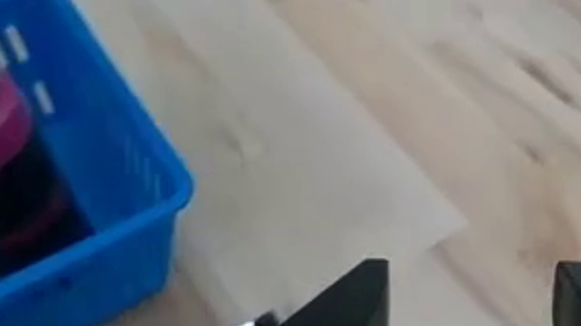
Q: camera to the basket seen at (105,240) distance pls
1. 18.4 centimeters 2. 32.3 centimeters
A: 1. 18.4 centimeters
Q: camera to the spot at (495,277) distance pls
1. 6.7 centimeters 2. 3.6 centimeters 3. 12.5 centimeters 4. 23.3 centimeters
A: 4. 23.3 centimeters
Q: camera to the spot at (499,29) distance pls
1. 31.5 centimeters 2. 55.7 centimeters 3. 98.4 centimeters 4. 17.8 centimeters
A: 1. 31.5 centimeters
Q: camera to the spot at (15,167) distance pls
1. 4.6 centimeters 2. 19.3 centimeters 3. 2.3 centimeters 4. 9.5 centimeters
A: 2. 19.3 centimeters
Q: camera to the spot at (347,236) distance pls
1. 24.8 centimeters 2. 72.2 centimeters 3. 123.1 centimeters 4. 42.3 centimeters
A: 1. 24.8 centimeters
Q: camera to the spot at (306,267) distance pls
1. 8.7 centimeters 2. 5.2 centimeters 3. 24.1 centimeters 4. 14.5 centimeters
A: 3. 24.1 centimeters
